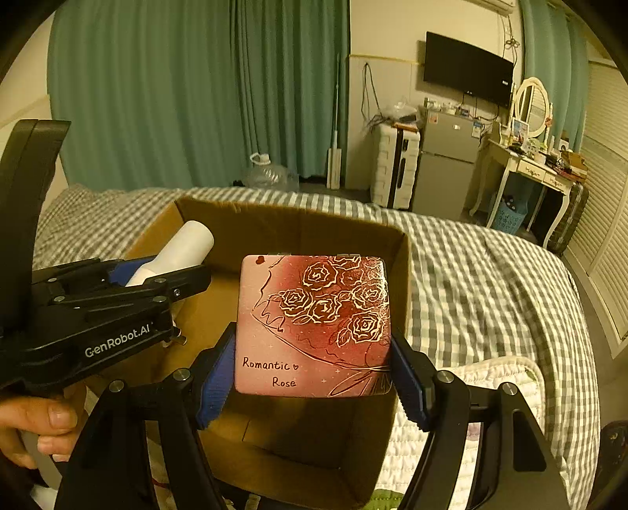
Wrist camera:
rose tin pixel: (314, 326)
depth reading for the spot at pixel (486, 112): 47.4 inches
bed (x, y): (491, 283)
the spot at pixel (412, 74) to the spot at pixel (247, 466) straight line: 79.6 inches
